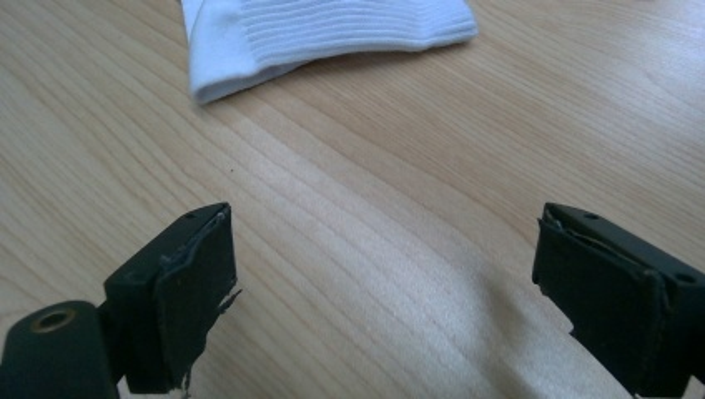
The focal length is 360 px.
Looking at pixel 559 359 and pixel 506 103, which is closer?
pixel 559 359

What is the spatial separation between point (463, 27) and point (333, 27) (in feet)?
0.196

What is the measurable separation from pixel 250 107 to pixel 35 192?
0.093 meters

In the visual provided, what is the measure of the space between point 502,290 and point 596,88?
0.329 feet

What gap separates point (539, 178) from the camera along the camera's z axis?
0.135 m

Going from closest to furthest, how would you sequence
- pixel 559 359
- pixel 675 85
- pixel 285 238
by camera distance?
pixel 559 359 < pixel 285 238 < pixel 675 85

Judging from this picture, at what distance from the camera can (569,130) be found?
5.65 inches

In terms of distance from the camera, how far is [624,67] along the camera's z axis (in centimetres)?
15.7

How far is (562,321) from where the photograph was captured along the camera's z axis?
11.2 centimetres

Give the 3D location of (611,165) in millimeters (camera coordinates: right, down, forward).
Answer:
(98, -13, 135)

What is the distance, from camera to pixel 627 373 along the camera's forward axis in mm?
65

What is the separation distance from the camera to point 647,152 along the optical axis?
0.449 feet

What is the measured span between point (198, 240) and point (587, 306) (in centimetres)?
8.1

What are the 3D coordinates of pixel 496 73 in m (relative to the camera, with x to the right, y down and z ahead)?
(0.064, -0.055, 0.160)

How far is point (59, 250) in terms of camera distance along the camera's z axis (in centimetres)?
13.4

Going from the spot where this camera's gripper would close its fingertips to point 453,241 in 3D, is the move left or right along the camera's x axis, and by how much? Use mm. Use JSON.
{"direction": "right", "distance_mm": 26}

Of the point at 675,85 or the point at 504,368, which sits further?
the point at 675,85

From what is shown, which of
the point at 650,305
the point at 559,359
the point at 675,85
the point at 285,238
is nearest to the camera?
the point at 650,305

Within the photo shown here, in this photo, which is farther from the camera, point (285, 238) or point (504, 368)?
point (285, 238)

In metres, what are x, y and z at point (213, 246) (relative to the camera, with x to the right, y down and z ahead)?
(-0.030, 0.011, 0.080)

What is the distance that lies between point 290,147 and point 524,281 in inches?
3.94

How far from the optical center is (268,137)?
15.1cm

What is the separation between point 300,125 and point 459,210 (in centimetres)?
7.4

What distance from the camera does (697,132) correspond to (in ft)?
0.458

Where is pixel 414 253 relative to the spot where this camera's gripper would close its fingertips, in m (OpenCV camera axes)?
(0.013, 0.012, 0.012)

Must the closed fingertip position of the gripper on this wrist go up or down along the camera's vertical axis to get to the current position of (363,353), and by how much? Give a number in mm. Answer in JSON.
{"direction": "down", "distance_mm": 41}

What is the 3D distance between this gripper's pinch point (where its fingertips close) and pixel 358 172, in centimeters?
3.4
